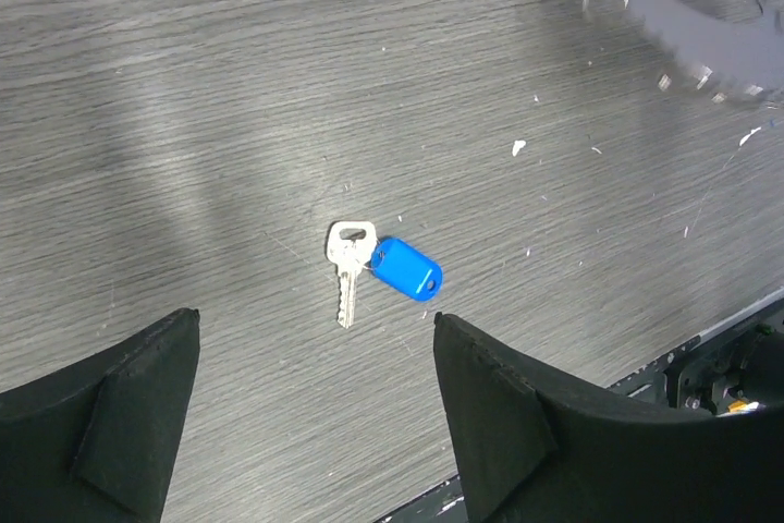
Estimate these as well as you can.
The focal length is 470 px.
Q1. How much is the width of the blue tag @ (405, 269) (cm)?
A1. Around 2.2 centimetres

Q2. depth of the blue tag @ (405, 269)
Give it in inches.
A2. Around 9.3 inches

